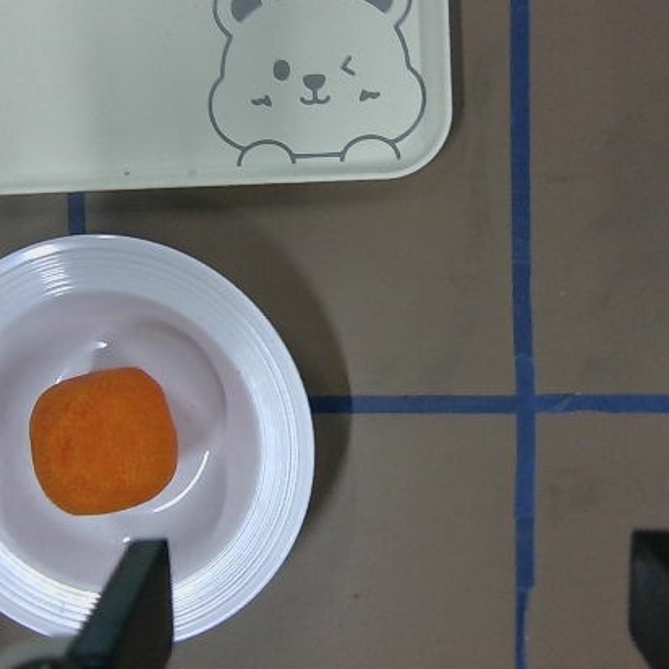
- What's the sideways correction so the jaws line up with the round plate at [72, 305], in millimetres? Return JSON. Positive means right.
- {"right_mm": -155}
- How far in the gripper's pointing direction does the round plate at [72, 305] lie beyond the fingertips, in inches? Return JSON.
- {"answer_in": 9.5}
